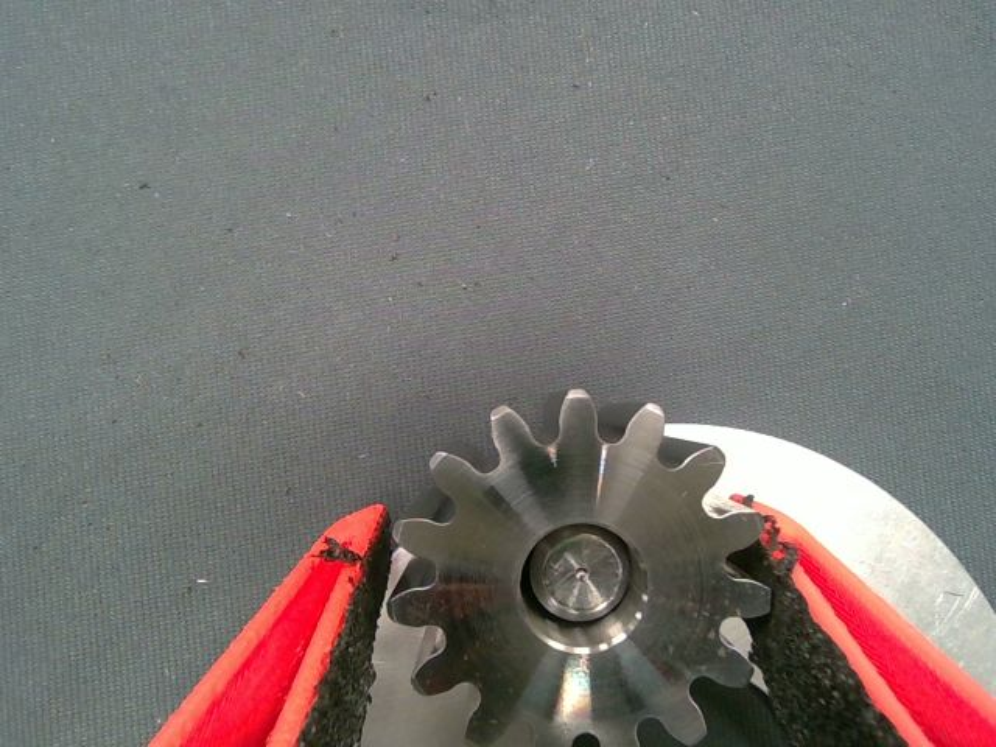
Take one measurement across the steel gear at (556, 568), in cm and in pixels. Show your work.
Real size ≈ 4.2 cm
Edge pixels: (410, 568), (730, 568)
Size in pixels = 730 - 410 = 320 px
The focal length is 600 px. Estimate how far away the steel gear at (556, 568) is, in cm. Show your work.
Depth = focal length * real size / size in pixels = 600 * 4.2 / 320 = 7.9 cm
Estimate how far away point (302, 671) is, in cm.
6.4
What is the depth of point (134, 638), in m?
0.114
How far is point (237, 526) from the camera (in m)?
0.115
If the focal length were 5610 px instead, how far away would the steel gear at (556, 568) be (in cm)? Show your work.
Depth = focal length * real size / size in pixels = 5610 * 4.2 / 320 = 73.6 cm
